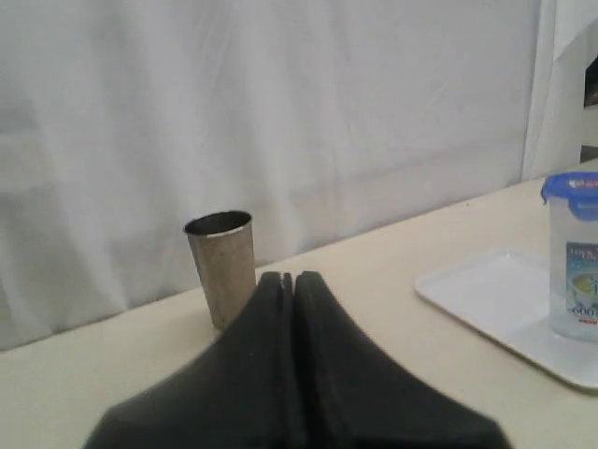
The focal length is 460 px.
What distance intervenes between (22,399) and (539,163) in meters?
1.04

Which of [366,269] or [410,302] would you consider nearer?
[410,302]

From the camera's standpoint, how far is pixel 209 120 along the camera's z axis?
2.258 ft

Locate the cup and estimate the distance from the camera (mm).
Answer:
(223, 267), 565 mm

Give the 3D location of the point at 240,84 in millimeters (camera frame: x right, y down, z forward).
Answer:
(-85, -179, 696)

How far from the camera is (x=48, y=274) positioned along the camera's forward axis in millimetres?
638

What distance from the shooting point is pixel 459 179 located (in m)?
0.95

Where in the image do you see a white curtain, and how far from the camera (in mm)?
(280, 112), 737 mm

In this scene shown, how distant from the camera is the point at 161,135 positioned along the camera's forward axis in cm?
66.2

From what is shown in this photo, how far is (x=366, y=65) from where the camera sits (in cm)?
78.7

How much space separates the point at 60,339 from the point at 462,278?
57.6 centimetres

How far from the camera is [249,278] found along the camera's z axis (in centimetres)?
59.7

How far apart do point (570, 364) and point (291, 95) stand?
0.52 m

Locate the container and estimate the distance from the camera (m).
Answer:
(576,271), 0.477 m

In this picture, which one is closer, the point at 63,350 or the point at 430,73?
the point at 63,350

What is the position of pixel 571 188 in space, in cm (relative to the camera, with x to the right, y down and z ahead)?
(27.4, -1.5, 46.4)

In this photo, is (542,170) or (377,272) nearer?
(377,272)

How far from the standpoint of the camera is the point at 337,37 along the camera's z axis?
29.48 inches

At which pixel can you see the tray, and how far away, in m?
(496,298), 0.599 m

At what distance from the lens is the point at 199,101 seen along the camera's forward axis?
675mm

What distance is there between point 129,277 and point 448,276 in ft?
1.54
